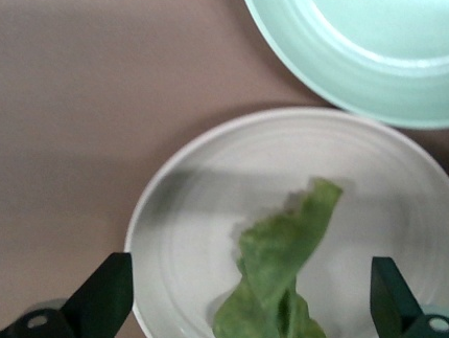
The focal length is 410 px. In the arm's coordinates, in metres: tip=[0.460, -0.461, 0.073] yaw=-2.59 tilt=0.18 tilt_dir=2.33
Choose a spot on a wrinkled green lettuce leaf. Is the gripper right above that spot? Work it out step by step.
Wrinkled green lettuce leaf: at (264, 324)
Spot straight below the gripper: (255, 196)
Error right in the picture ~ 0.003 m
Error up in the picture ~ -0.069 m
Picture right, in the arm's axes = (cos(yaw), sin(yaw)) = (cos(-2.59), sin(-2.59)) = (-0.852, -0.524)
Picture up, in the arm's axes = (-sin(yaw), cos(yaw)) = (0.524, -0.852)
Move = error right * picture right + error up * picture up = 0.003 * (-0.852, -0.524) + (-0.069) * (0.524, -0.852) = (-0.039, 0.057) m
Goal = tip + move = (0.460, -0.461) + (-0.039, 0.057) = (0.421, -0.404) m
Length of the move = sqrt((-0.039)**2 + 0.057**2) = 0.069 m
Lined up (within 0.02 m)? 0.069 >= 0.02, so no
